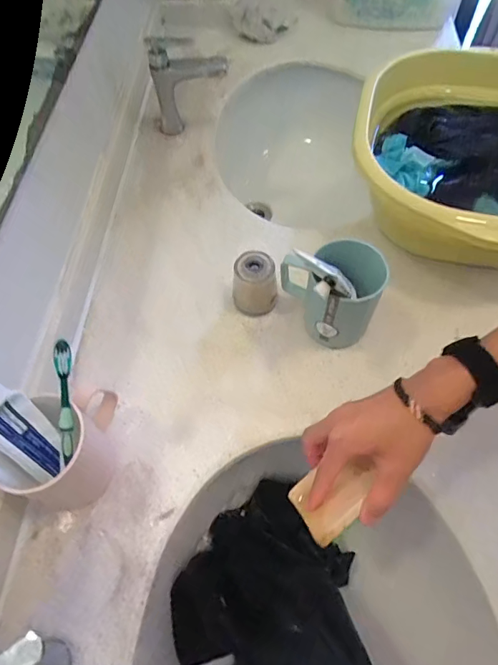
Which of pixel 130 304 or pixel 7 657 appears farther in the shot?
pixel 130 304

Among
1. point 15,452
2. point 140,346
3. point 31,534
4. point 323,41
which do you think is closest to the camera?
point 15,452

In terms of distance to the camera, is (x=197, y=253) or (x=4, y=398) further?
(x=197, y=253)

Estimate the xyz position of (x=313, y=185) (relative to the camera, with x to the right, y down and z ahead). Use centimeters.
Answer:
(13.2, -29.9, 90.2)

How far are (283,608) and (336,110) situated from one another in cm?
79.5

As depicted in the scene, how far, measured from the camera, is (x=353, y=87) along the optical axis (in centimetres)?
79.3

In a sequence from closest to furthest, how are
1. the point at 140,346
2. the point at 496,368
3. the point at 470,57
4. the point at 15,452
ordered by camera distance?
the point at 496,368 < the point at 15,452 < the point at 140,346 < the point at 470,57

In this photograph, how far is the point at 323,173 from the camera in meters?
0.888

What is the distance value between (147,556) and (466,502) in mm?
317

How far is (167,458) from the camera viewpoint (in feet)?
1.534

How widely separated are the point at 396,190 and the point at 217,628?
496mm

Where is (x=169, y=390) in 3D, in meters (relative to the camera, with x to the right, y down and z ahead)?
(-0.091, 0.067, 0.506)

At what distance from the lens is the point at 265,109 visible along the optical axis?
2.698 ft

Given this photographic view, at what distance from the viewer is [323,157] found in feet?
2.863

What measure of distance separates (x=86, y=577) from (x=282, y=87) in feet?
2.644

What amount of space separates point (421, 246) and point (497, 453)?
25.8 centimetres

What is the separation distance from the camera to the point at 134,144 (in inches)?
27.69

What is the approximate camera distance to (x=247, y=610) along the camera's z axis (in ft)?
1.463

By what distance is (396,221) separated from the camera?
52.1 cm

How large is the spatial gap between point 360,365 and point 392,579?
25.7 cm

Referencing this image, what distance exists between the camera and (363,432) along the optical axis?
1.230 feet

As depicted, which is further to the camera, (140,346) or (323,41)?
(323,41)

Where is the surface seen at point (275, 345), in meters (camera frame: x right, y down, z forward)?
(0.032, 0.015, 0.531)
